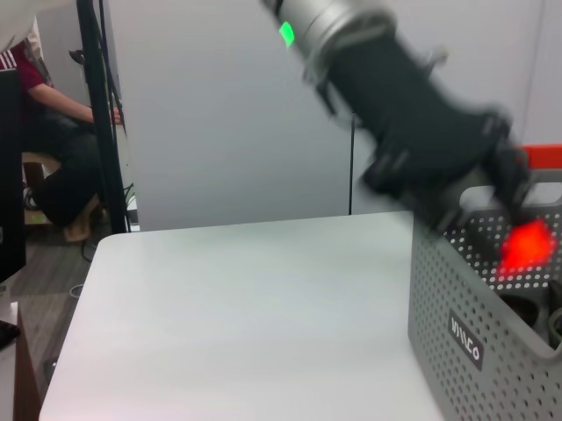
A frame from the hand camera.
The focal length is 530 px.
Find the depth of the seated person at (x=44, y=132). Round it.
91 inches.

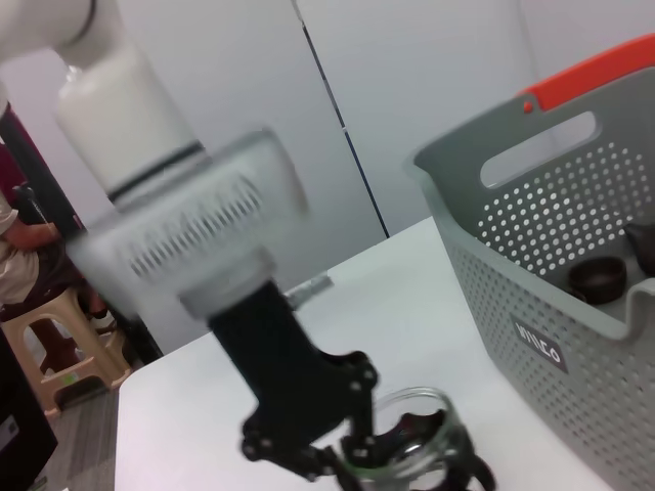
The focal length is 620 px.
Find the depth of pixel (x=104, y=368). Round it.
96 inches.

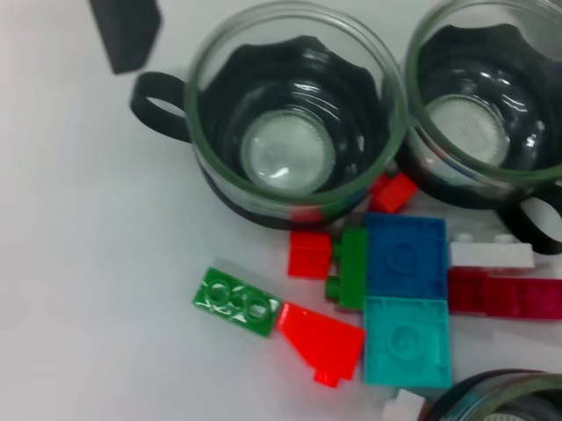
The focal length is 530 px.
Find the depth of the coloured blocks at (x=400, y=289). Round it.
8 inches.

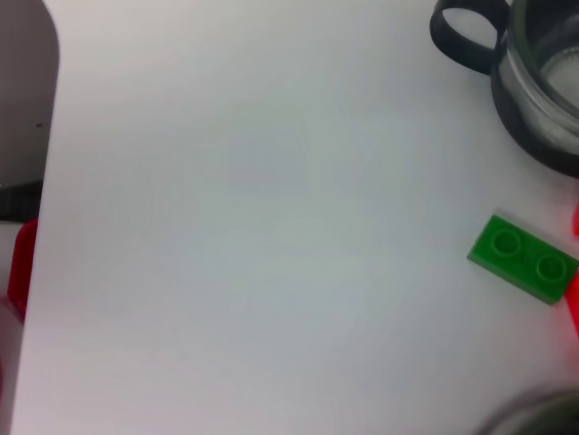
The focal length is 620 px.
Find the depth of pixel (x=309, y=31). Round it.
10 inches.

